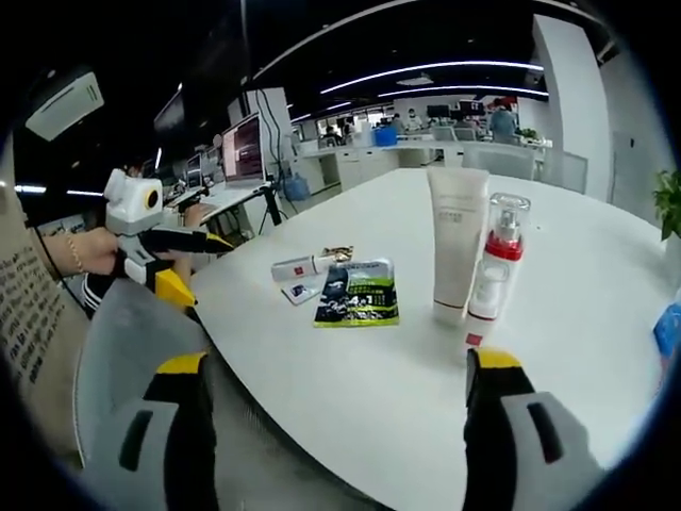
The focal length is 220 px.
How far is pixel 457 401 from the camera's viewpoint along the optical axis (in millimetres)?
162

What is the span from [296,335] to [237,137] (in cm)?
72.7

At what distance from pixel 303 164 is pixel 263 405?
12.787 feet

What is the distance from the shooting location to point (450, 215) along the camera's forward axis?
0.630 ft

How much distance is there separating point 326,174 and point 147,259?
13.685 ft

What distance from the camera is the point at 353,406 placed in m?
0.189

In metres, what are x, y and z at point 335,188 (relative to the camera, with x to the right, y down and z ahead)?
(-0.054, -1.196, 3.932)

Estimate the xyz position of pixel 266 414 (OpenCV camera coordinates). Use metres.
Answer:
(-0.081, 0.179, 0.195)

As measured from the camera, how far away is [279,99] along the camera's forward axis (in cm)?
398.0

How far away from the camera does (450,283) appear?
224 millimetres

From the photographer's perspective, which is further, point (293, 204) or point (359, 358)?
point (293, 204)

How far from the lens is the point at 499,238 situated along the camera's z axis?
0.159 metres

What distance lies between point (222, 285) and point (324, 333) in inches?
11.18

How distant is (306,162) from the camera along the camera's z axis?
3661 mm

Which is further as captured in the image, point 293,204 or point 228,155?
point 293,204

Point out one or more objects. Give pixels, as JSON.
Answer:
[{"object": "white bench", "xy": [596, 309]}]

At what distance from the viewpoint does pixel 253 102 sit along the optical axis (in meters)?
3.649

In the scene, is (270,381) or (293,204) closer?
(270,381)
